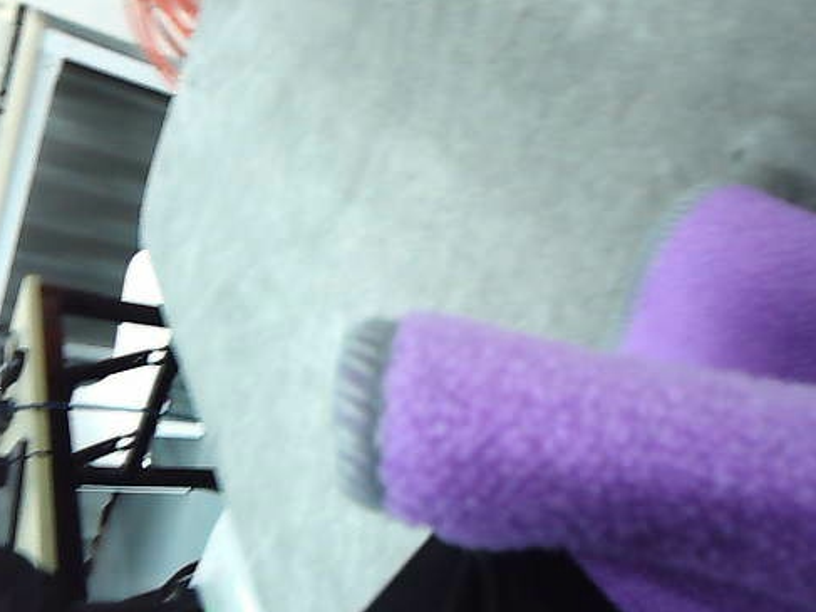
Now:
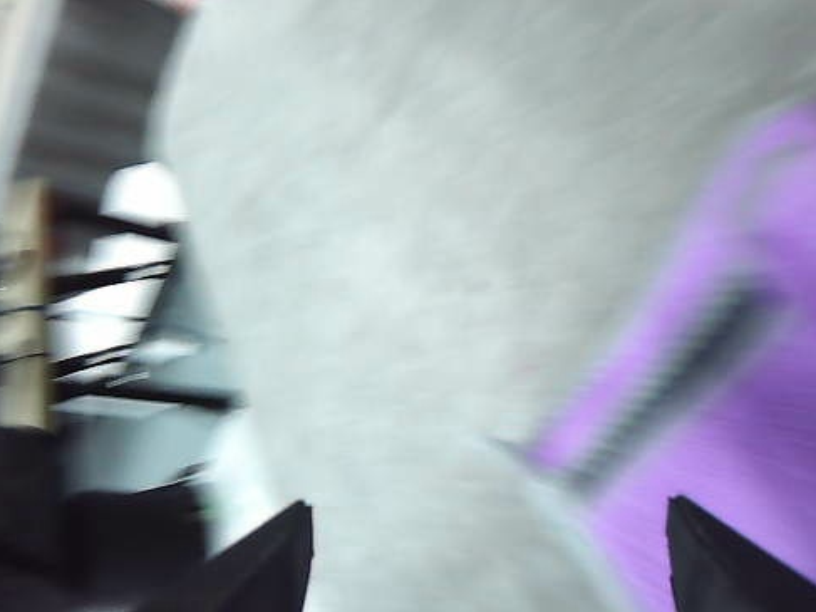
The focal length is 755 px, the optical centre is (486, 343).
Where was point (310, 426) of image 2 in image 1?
[289, 524]
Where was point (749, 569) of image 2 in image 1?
on the gripper
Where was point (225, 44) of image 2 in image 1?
[196, 139]
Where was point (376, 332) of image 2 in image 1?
hidden
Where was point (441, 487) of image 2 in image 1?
hidden
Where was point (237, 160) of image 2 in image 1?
[211, 252]
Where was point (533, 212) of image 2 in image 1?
[488, 295]
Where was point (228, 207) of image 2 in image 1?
[204, 300]
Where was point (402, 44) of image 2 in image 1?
[357, 132]
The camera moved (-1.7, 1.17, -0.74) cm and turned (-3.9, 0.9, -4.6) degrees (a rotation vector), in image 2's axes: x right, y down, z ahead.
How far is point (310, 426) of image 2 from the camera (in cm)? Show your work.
In image 1: (289, 524)
Lens distortion: small
With the camera's turn undone = (289, 524) rotated by (3.9, -0.9, 4.6) degrees = (267, 455)
Disparity in x = 267 - 310 = -43 px
Pixels from centre = 267 - 486 = -219 px
Depth = (focal length * move right - pixels from centre * move ahead) / disparity = (755 * (-1.7) - (-219) * (-0.74)) / (-43) = (-1283.5 - 162.06) / (-43) = -1445.56 / (-43) = 33.6 cm
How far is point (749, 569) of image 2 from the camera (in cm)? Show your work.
In image 1: it moves with the camera, so can't triangulate
Depth by eye ≈ 9.9 cm
